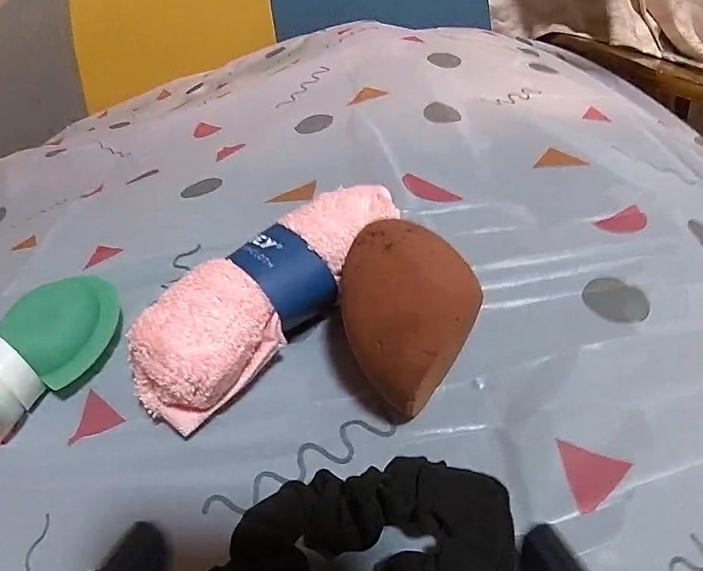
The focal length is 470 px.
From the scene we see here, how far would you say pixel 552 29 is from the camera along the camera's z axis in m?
0.823

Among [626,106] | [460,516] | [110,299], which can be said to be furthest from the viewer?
[626,106]

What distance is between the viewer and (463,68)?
382 millimetres

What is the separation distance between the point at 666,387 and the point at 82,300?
24.5 centimetres

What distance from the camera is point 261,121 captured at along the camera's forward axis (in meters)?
0.385

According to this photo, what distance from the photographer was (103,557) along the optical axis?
115 mm

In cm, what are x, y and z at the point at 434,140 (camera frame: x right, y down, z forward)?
(5.4, -9.8, 29.6)

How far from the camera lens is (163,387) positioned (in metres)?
0.144

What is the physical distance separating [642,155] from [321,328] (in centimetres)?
27.3

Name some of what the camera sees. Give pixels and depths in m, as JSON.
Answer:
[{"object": "rolled pink towel", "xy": [240, 312], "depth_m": 0.155}, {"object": "green squeeze bottle", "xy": [44, 334], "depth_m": 0.168}, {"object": "brown makeup sponge", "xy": [406, 312], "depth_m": 0.136}]

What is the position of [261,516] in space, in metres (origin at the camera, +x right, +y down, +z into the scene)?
(-0.024, 0.059, 0.108)

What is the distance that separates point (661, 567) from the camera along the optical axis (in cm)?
9.4

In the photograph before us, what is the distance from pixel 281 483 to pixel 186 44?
32.73 inches

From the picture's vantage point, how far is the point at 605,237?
211 millimetres

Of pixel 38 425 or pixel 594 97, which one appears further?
pixel 594 97

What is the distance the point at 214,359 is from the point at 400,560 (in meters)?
0.084

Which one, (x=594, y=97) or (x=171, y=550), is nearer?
(x=171, y=550)

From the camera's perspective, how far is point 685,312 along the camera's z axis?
0.560 feet
